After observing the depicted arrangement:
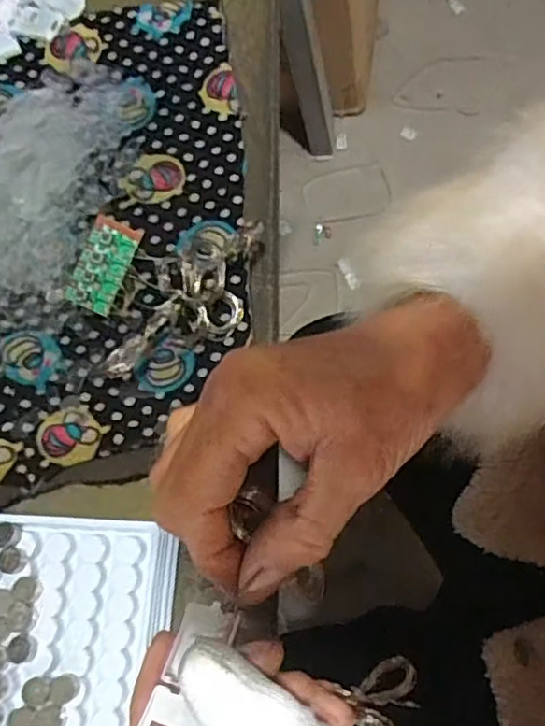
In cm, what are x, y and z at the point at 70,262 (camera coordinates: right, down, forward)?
(-10.3, -5.1, 35.8)

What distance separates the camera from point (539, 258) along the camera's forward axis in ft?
0.723

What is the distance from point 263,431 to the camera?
0.202 metres

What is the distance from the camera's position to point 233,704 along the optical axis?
184 millimetres

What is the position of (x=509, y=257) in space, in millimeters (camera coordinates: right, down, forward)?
(85, -38, 221)

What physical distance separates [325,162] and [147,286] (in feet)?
2.998

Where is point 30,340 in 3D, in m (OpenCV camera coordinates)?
(-0.121, -0.010, 0.349)

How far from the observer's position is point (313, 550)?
20.8 centimetres

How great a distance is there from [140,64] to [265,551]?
11.83 inches

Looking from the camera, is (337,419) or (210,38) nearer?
(337,419)

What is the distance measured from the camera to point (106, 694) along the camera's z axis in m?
0.267

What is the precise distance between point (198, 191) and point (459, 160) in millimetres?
901

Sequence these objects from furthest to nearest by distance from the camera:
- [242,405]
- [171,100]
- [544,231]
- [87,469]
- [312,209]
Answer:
[312,209] > [171,100] > [87,469] > [544,231] > [242,405]

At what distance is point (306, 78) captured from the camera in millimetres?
1058

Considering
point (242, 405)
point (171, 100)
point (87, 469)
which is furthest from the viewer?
point (171, 100)

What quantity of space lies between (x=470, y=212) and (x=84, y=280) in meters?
0.190

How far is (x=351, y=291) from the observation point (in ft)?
3.583

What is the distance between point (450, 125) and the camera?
115.8 cm

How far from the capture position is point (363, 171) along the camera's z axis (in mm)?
1159

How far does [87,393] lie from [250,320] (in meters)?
0.089

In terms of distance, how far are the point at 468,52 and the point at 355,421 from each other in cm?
120.7

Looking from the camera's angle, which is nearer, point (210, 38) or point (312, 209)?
point (210, 38)

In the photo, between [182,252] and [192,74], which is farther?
[192,74]
